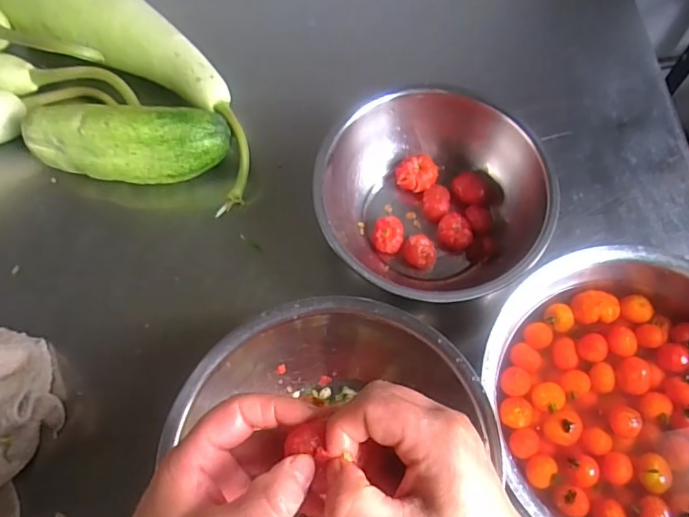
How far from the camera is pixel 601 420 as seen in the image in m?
0.414

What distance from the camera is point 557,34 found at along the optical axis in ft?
1.979

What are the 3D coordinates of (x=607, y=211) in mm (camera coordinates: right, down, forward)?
(278, -50, 529)

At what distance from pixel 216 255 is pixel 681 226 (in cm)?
48.2

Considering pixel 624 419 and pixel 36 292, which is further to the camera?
pixel 36 292

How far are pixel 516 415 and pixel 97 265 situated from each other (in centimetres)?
42.4

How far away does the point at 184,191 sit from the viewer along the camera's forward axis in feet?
1.881

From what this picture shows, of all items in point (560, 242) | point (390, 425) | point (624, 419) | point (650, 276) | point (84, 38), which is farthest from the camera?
point (84, 38)

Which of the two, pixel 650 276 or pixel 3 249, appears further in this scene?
pixel 3 249

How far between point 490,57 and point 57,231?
514 mm

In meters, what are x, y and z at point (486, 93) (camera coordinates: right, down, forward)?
(0.167, -0.191, 0.606)

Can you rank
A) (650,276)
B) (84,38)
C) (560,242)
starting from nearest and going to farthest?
(650,276), (560,242), (84,38)

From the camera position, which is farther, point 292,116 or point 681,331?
point 292,116

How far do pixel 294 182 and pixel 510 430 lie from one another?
32.5cm

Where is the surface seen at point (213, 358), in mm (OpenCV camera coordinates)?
(-95, 74, 392)

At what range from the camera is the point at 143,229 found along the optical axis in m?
0.557

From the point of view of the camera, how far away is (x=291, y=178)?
563 mm

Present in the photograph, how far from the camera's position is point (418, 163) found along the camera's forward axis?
53.2cm

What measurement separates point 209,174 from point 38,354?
235 millimetres

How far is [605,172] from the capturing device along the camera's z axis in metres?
0.555

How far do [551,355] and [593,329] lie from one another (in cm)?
4.9

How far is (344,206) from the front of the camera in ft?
1.698

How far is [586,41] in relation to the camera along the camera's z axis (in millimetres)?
596
